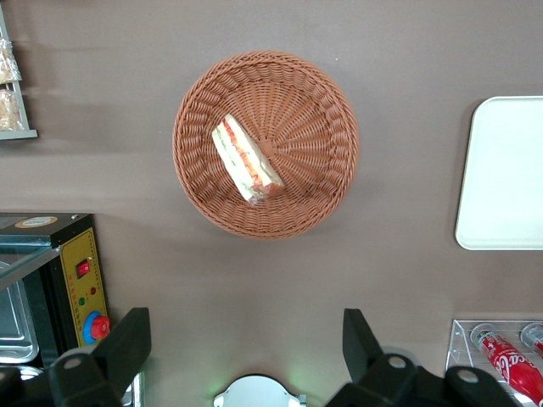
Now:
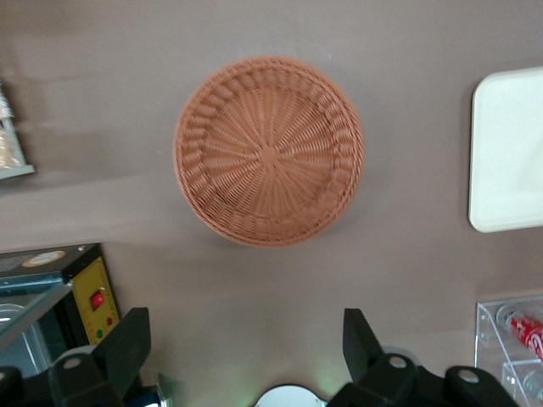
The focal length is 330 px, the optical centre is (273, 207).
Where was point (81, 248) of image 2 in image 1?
[73, 217]
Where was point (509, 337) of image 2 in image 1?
[480, 355]
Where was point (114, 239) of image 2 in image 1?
[108, 212]
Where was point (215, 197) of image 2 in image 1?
[208, 183]
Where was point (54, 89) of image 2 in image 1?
[65, 59]
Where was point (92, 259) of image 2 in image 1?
[83, 228]
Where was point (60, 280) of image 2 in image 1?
[49, 244]
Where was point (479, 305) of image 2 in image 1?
[455, 322]
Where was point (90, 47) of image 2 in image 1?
[104, 21]
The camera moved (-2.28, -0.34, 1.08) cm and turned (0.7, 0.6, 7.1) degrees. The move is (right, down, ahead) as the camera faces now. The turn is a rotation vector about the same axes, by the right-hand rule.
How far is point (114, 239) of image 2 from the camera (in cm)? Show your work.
Match in image 1: (108, 212)
Lens distortion: small
Without the rotation = (108, 212) rotated by (-0.7, -0.6, -7.1) degrees = (106, 237)
Parallax in x = 106 − 114 = -8 px, too small to triangulate
Depth by eye ≈ 59.9 cm
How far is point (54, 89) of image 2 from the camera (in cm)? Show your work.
Match in image 1: (65, 59)
Lens distortion: small
Without the rotation = (65, 59) rotated by (-0.7, -0.6, -7.1) degrees = (45, 90)
Parallax in x = 45 − 54 = -9 px, too small to triangulate
Depth by eye ≈ 52.9 cm
